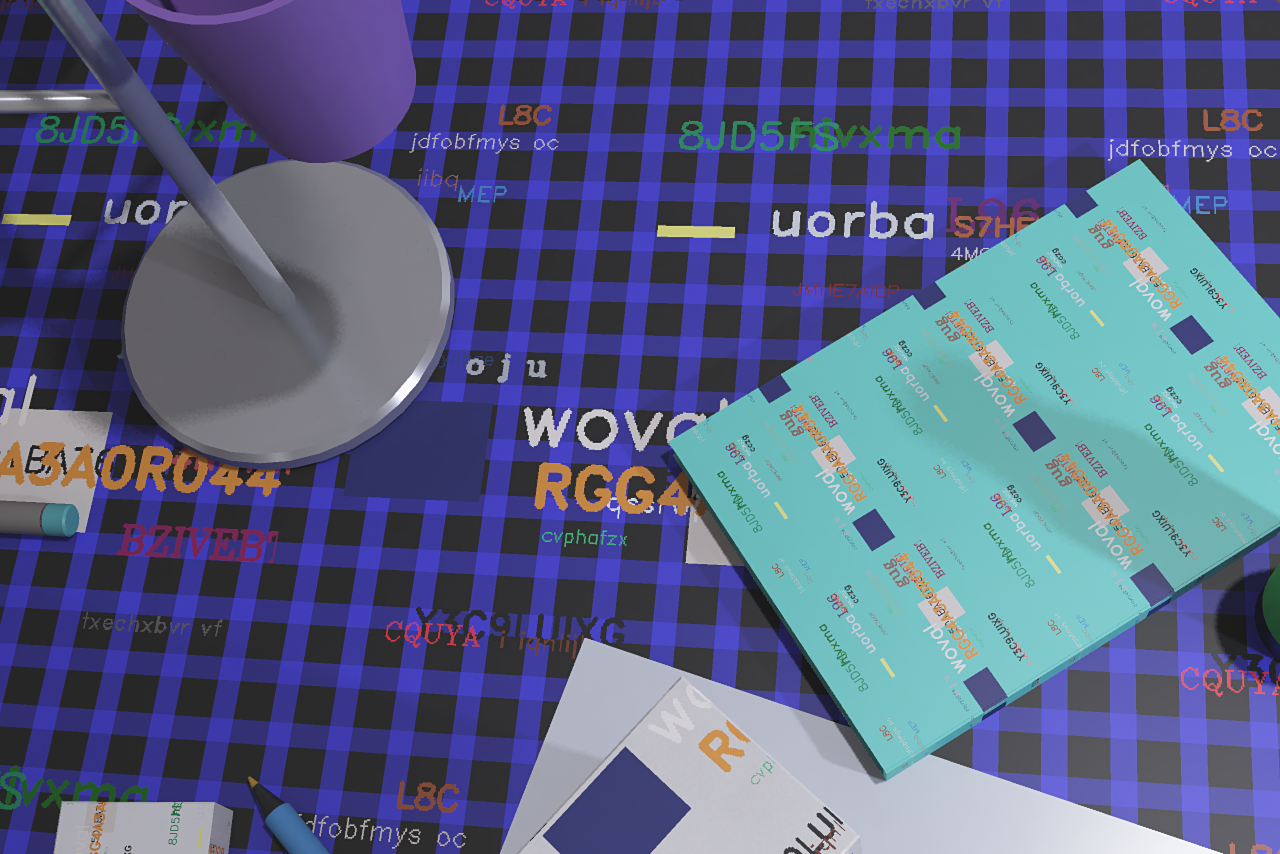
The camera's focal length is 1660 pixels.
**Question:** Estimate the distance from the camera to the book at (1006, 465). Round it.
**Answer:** About 67 cm

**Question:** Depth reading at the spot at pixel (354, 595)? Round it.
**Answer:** About 71 cm

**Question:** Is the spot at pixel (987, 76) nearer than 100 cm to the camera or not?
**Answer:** Yes

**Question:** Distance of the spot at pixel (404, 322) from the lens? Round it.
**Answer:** About 74 cm

